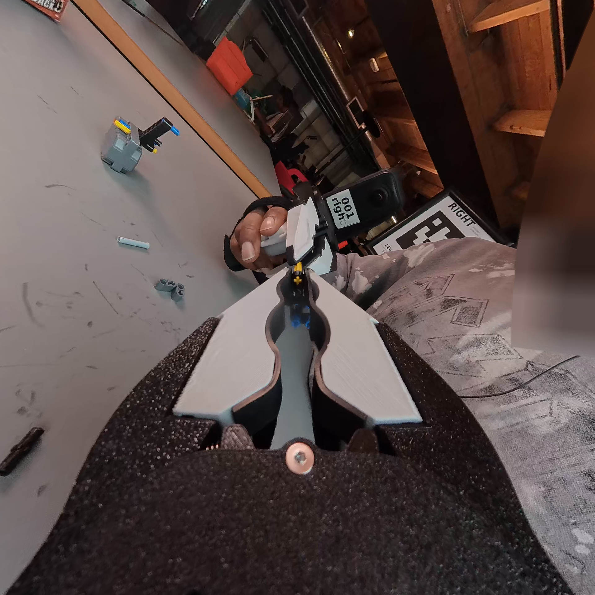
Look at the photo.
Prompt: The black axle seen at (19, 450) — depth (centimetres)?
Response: 9.6 cm

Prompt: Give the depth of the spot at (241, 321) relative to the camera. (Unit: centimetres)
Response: 9.5 cm

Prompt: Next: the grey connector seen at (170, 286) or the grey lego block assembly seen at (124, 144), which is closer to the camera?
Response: the grey connector

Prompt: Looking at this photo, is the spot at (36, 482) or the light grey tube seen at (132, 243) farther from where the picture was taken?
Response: the light grey tube seen at (132, 243)

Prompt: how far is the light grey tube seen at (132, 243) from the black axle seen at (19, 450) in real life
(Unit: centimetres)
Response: 15.7 cm

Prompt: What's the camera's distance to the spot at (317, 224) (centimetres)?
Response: 23.5 cm

